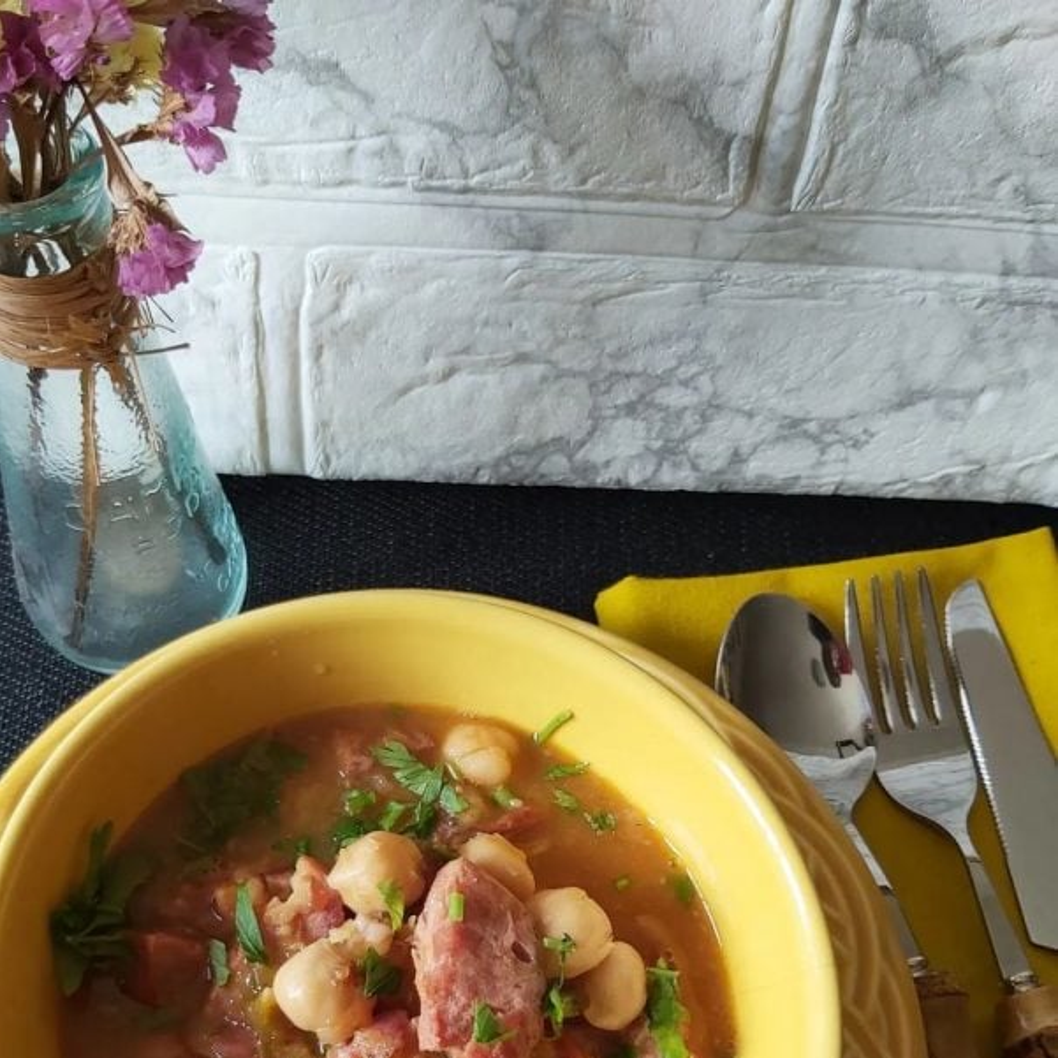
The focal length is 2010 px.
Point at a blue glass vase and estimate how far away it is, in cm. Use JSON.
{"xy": [99, 458], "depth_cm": 46.1}
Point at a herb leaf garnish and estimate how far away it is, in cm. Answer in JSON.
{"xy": [95, 912], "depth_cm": 40.7}
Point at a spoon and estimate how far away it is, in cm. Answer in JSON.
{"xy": [810, 715], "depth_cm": 47.5}
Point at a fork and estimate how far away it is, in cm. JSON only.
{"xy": [928, 749], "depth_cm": 47.2}
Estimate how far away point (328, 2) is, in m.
0.432
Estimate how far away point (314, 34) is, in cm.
43.7
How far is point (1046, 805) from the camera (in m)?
0.466
